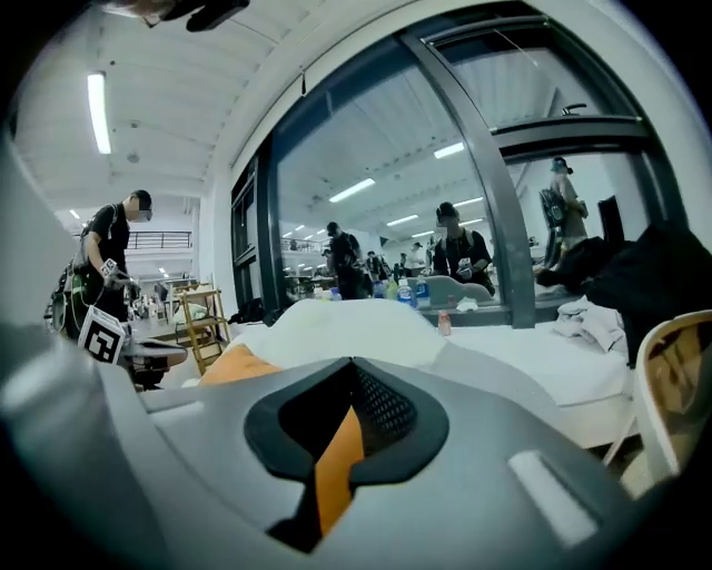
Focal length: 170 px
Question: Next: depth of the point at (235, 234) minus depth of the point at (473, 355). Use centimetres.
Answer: 174.7

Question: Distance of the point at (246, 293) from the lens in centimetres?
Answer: 204.2

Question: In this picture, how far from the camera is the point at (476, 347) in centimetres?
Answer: 38.6

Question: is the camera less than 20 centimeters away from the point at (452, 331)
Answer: no

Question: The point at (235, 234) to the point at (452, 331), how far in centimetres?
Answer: 255.3

